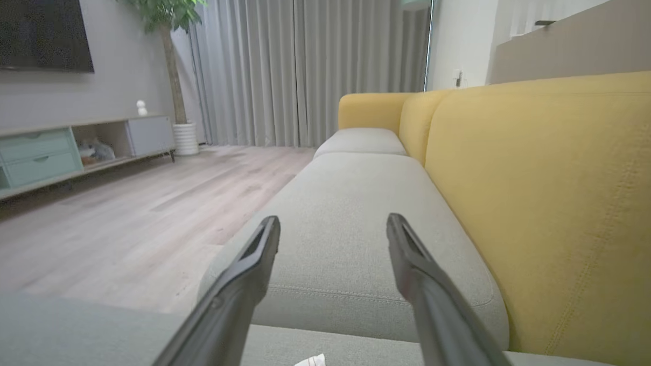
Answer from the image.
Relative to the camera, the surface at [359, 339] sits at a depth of 307 mm.
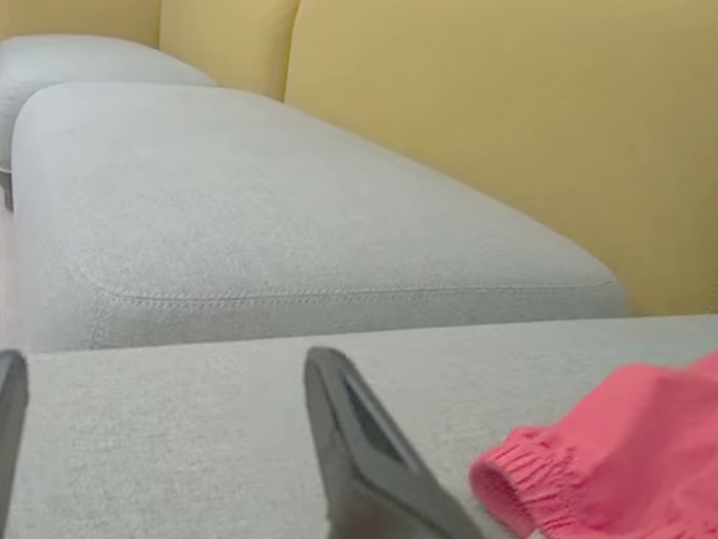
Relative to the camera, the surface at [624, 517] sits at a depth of 259 mm.
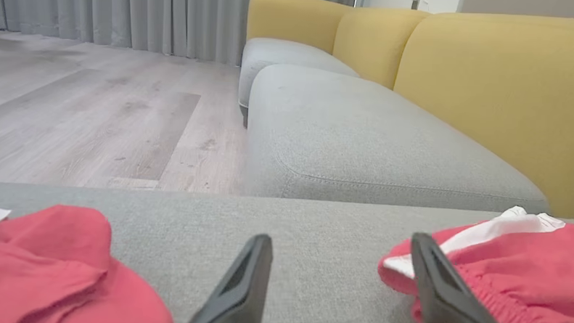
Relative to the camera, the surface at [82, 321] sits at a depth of 137 mm.
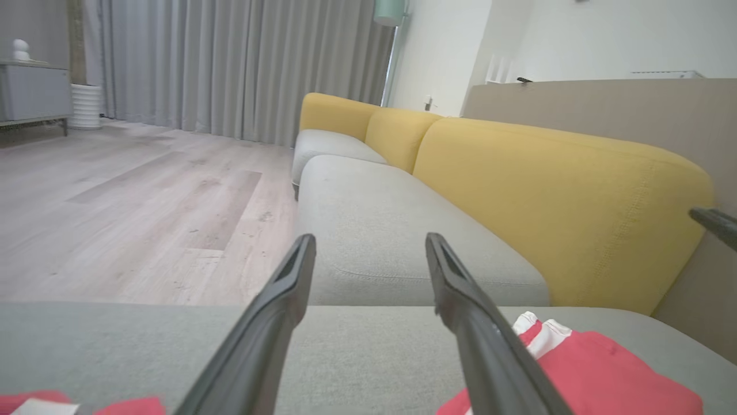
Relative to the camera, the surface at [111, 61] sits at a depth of 2651 mm.
